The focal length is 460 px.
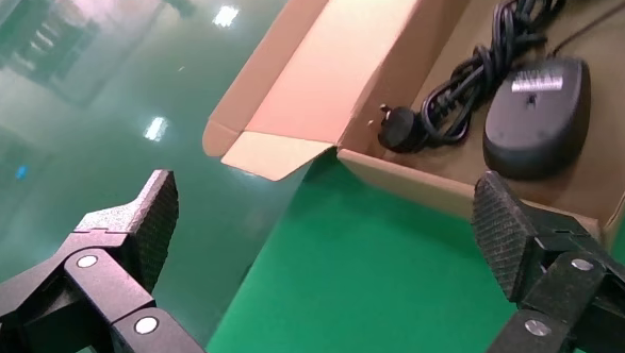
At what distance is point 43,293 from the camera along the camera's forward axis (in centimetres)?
10.0

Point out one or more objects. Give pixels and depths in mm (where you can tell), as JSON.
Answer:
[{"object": "coiled power cord", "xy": [483, 66]}, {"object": "box", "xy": [398, 38], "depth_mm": 379}]

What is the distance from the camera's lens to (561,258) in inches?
4.28

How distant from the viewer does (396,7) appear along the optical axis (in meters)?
0.40

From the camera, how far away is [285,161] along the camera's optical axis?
0.39 meters

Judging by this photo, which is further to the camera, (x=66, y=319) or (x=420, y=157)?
(x=420, y=157)

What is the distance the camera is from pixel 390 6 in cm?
41.0

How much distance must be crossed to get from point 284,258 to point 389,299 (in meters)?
0.10

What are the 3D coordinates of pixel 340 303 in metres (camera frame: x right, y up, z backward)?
(0.020, -0.093, -0.344)

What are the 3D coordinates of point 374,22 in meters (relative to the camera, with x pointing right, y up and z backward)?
(0.055, 0.139, -0.415)

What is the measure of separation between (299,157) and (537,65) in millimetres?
183

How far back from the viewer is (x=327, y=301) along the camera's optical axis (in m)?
0.35

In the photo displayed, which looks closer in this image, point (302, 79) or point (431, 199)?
point (431, 199)

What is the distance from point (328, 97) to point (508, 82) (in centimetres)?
14.8

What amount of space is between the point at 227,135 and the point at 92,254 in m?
0.38

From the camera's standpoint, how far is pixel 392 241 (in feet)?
1.13

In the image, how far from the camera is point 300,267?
1.227 feet

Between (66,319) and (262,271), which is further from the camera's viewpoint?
(262,271)
